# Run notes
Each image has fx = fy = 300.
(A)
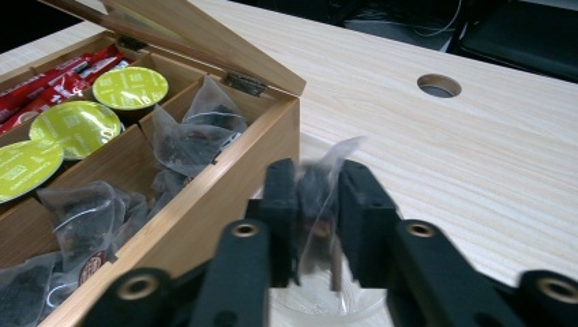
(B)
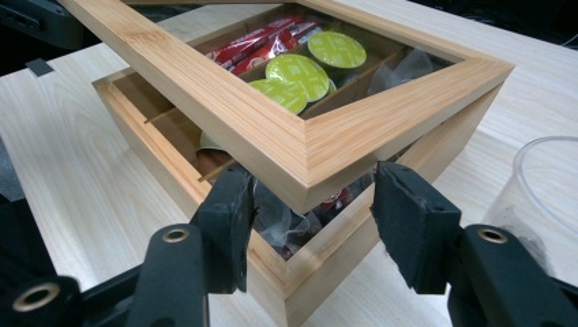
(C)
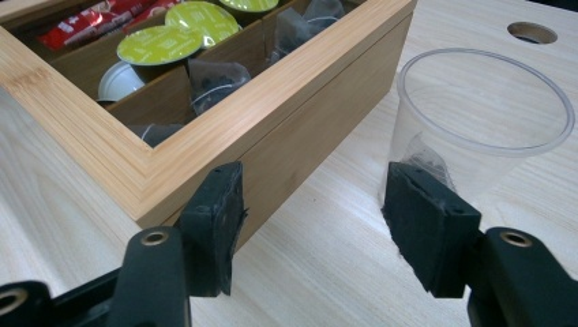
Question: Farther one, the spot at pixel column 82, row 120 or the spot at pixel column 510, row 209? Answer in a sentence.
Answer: Seen from the camera, of the spot at pixel column 82, row 120 and the spot at pixel column 510, row 209 the further one is the spot at pixel column 510, row 209.

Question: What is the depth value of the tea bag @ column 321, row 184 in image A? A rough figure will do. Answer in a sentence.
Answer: The tea bag @ column 321, row 184 in image A lies at roughly 91 mm from the camera.

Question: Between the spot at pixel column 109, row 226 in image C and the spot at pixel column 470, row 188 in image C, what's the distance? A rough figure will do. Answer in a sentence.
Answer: The actual distance between the spot at pixel column 109, row 226 in image C and the spot at pixel column 470, row 188 in image C is close to 216 mm.

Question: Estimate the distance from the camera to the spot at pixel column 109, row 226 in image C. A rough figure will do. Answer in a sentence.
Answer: Looking through the camera, the spot at pixel column 109, row 226 in image C is about 197 mm away.

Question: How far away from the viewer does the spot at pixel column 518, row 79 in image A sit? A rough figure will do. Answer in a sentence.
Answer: The camera is separated from the spot at pixel column 518, row 79 in image A by 363 mm.

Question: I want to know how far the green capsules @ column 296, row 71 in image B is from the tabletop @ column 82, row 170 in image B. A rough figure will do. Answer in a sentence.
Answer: The straight-line distance between the green capsules @ column 296, row 71 in image B and the tabletop @ column 82, row 170 in image B is 216 mm.

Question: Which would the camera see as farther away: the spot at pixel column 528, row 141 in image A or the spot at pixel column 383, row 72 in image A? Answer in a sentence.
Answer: Comparing the spot at pixel column 528, row 141 in image A with the spot at pixel column 383, row 72 in image A, the object at greater depth is the spot at pixel column 383, row 72 in image A.

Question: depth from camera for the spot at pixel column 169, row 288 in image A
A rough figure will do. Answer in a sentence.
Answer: Along the camera's viewing axis, the spot at pixel column 169, row 288 in image A is 58 mm out.

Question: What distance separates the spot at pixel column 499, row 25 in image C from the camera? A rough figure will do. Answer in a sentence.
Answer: The distance from the camera to the spot at pixel column 499, row 25 in image C is 353 mm.

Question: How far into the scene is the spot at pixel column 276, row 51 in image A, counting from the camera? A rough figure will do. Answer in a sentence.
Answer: The distance from the camera to the spot at pixel column 276, row 51 in image A comes out to 416 mm.

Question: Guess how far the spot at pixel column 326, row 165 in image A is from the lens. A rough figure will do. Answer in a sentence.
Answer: The z-distance from the camera to the spot at pixel column 326, row 165 in image A is 93 mm.

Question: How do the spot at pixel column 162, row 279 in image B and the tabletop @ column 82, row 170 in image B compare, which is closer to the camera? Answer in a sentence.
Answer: Of the spot at pixel column 162, row 279 in image B and the tabletop @ column 82, row 170 in image B, the one in front from the camera's view is the spot at pixel column 162, row 279 in image B.

